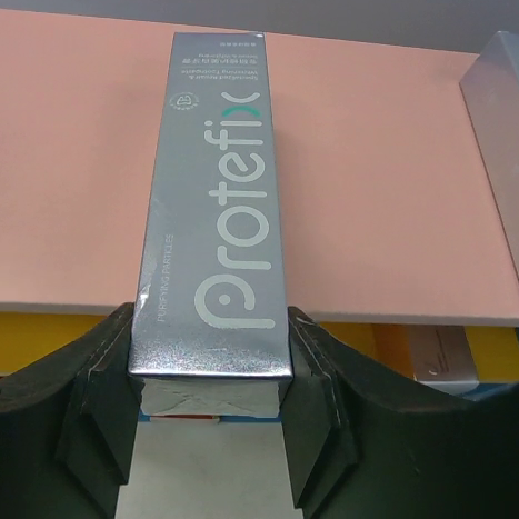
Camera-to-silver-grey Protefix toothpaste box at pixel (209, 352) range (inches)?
4.5 in
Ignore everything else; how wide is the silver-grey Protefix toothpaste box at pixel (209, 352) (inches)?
1.7 in
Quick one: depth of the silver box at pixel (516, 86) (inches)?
9.7 in
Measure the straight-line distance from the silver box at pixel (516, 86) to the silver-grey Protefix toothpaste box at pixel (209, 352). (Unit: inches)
9.8 in
